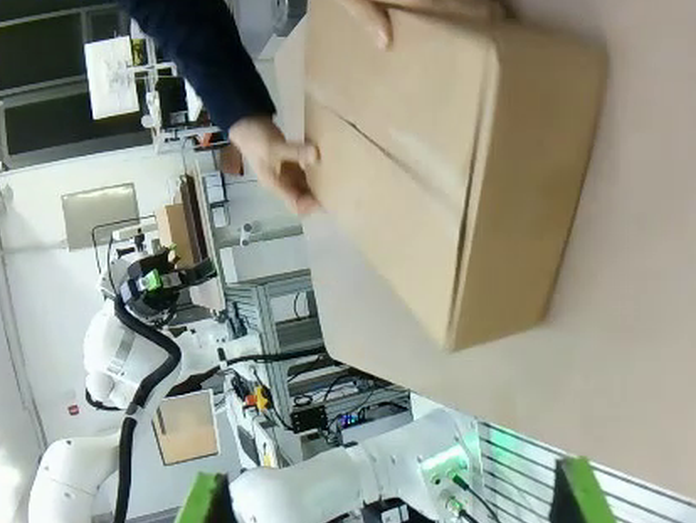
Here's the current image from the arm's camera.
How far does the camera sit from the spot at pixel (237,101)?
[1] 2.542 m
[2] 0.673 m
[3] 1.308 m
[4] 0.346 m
2
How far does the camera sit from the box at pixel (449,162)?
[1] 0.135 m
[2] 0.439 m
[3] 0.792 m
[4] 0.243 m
2
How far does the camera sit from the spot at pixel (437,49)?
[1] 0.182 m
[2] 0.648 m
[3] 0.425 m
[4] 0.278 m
3
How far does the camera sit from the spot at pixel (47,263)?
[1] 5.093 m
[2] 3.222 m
1
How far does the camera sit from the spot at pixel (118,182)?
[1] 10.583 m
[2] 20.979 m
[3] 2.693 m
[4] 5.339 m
4
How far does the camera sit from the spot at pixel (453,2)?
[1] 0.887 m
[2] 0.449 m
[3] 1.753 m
2
